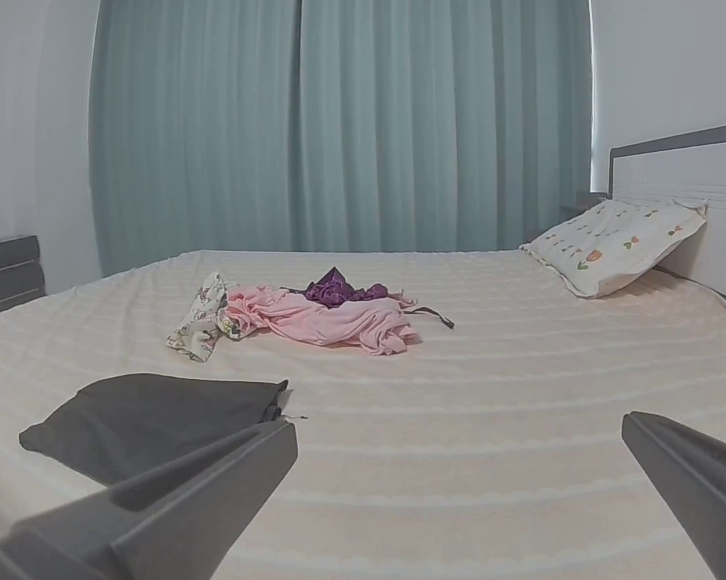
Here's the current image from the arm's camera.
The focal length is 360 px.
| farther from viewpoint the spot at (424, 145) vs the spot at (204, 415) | spot at (424, 145) |
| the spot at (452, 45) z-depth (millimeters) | 1534 |
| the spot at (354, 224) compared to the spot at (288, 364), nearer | spot at (288, 364) |
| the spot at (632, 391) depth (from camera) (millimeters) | 417 |
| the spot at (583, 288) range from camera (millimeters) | 792 |
